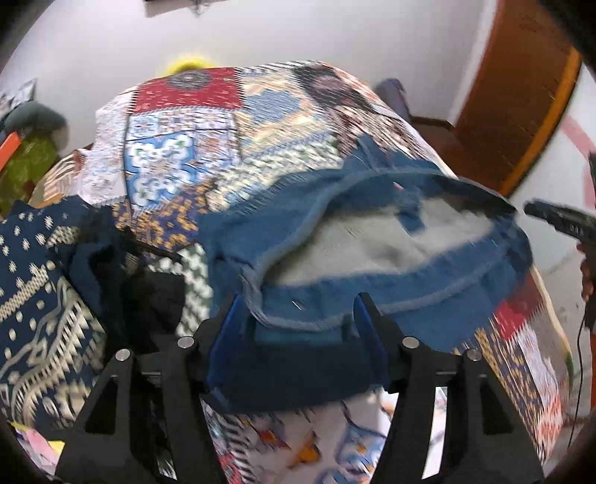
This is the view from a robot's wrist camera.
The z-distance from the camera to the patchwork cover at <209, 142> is 14 inches.
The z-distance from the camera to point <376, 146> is 11 inches.
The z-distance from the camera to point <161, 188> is 13 inches.
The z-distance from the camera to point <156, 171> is 12 inches.
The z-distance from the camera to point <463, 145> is 60 inches.
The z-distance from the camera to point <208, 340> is 3 inches.
